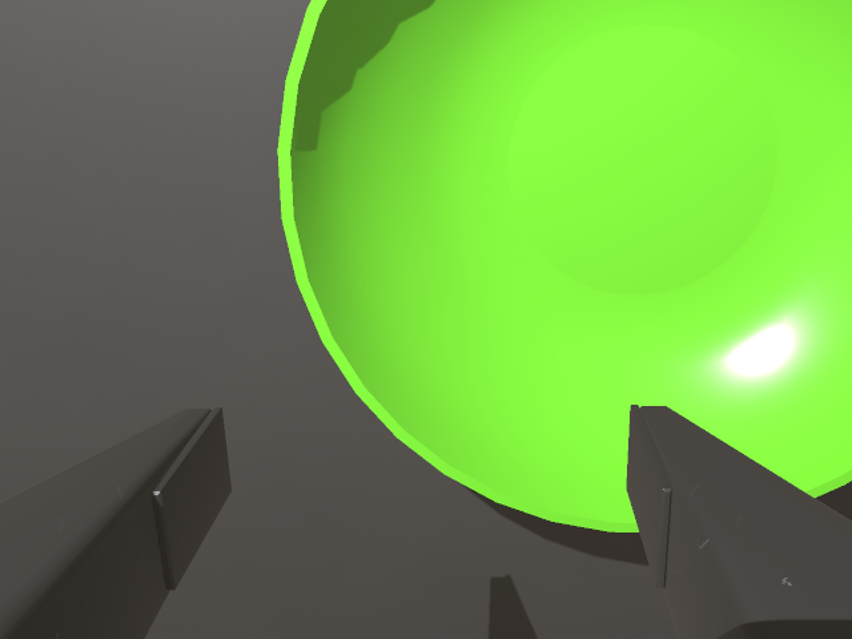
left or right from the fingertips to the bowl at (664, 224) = right
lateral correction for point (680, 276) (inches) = right by 2.6
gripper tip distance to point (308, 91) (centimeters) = 10.7
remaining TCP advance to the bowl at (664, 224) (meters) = 0.129
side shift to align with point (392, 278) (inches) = left by 0.7
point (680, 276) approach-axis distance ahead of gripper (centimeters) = 12.9
